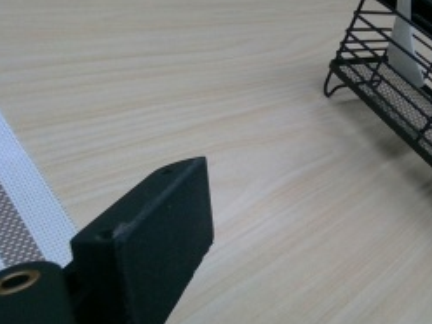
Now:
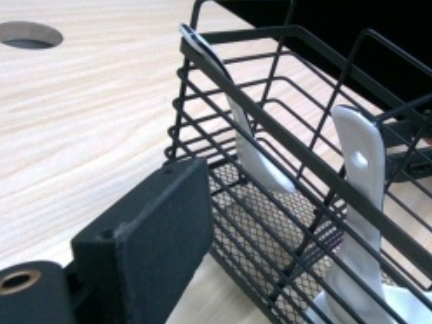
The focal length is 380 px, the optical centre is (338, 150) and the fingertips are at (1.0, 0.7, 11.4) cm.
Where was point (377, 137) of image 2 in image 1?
out of view
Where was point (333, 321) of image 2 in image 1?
out of view
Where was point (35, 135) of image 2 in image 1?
[231, 29]
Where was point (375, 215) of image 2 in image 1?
out of view
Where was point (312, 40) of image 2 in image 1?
out of view
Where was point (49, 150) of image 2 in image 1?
[242, 40]
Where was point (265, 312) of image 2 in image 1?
[412, 144]
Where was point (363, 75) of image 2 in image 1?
out of view
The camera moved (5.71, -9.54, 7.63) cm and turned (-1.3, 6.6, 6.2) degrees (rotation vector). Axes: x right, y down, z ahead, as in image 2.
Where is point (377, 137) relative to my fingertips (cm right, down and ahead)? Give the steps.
Match in image 1: out of view, so can't triangulate
Depth by eye ~ 11.4 cm
Right of the camera = (x - centre x) * depth / focal length = (377 - 338) * 11.4 / 380 = 1.2 cm
Down from the camera = (y - centre y) * depth / focal length = (137 - 150) * 11.4 / 380 = -0.4 cm
Offset = (right, down, depth) - fingertips = (1.2, -0.4, 11.4) - (1.0, 0.7, 11.4) = (0.2, -1.1, 0.0) cm
Would closing now pinch that exact spot? maybe
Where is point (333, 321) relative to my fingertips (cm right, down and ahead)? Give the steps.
Match in image 1: out of view, so can't triangulate
Depth by eye ~ 18.0 cm
Right of the camera = (x - centre x) * depth / focal length = (333 - 338) * 18.0 / 380 = -0.2 cm
Down from the camera = (y - centre y) * depth / focal length = (321 - 150) * 18.0 / 380 = 8.1 cm
Offset = (right, down, depth) - fingertips = (-0.2, 8.1, 18.0) - (1.0, 0.7, 11.4) = (-1.2, 7.4, 6.6) cm
Would closing now pinch that exact spot? no
